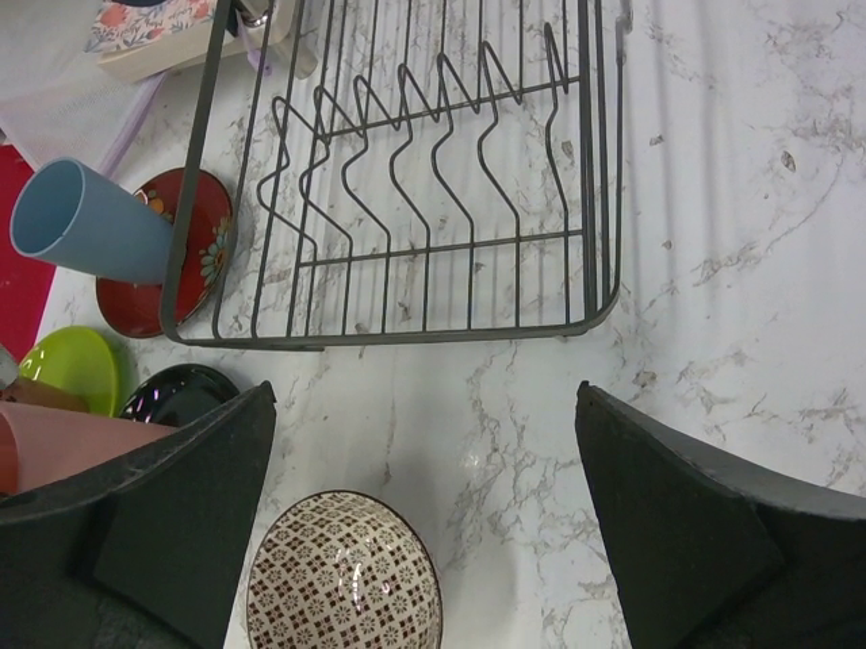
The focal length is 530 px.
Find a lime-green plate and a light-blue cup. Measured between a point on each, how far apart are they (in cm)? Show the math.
Lime-green plate: pixel (73, 358), depth ≈ 48.1 cm
Light-blue cup: pixel (76, 222), depth ≈ 35.9 cm
Difference in the image plane ≈ 13.2 cm
Depth difference = 48.1 - 35.9 = 12.2 cm
Straight-line distance = √(difference in the image plane² + depth difference²) = √(13.2² + 12.2²) = 18.0 cm
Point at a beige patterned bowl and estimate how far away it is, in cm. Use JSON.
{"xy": [344, 575], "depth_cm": 26.8}
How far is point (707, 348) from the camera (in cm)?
29.4
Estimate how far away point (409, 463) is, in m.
0.34
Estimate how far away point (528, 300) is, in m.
0.34
